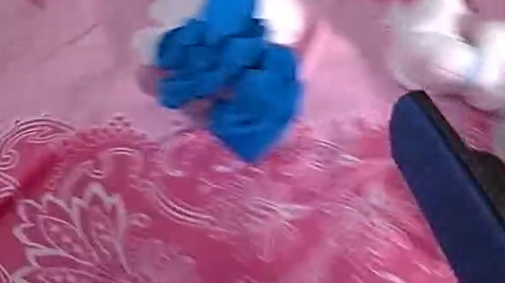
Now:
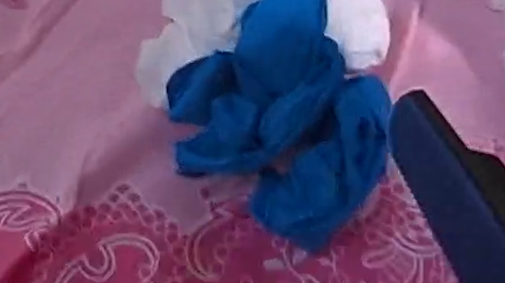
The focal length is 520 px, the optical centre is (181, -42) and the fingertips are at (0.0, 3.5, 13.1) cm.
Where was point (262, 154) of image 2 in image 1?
[215, 98]
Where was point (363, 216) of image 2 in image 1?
[283, 143]
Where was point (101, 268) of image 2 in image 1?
[101, 169]
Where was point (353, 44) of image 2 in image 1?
[277, 26]
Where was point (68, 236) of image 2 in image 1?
[78, 148]
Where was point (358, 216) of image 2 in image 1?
[280, 143]
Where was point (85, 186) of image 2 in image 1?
[92, 116]
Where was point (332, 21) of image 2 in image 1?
[266, 11]
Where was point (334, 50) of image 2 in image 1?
[264, 29]
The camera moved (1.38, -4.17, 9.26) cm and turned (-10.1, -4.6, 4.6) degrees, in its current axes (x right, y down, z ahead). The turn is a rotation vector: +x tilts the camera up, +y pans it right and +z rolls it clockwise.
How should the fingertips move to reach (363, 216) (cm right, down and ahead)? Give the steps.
In image 1: (283, 143)
Lens distortion: too large to triangulate
Depth ~ 14.3 cm
Right of the camera ~ 5.8 cm
Down from the camera ~ 8.2 cm
Offset = (right, down, depth) - fingertips = (5.8, 8.2, 14.3) - (0.0, 3.5, 13.1) = (5.8, 4.7, 1.2) cm
Between the fingers? no
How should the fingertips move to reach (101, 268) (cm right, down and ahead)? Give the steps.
In image 1: (101, 169)
Lens distortion: too large to triangulate
Depth ~ 14.3 cm
Right of the camera ~ -2.5 cm
Down from the camera ~ 9.9 cm
Offset = (right, down, depth) - fingertips = (-2.5, 9.9, 14.3) - (0.0, 3.5, 13.1) = (-2.5, 6.4, 1.2) cm
Between the fingers? no
